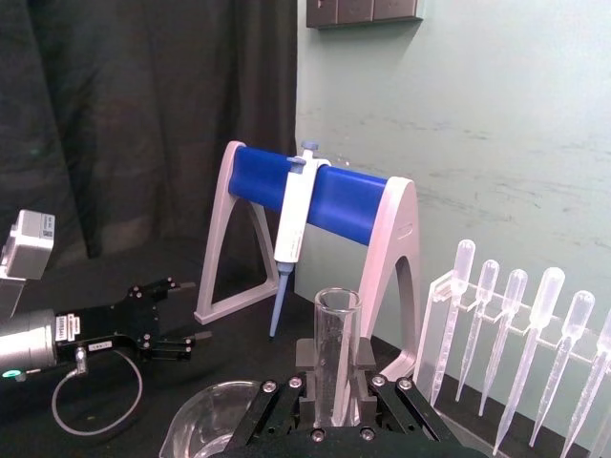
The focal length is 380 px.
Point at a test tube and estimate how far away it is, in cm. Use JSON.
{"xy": [338, 304], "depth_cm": 14.6}
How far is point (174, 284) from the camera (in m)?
0.463
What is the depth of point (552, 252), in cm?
65.0
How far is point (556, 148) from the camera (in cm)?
60.3
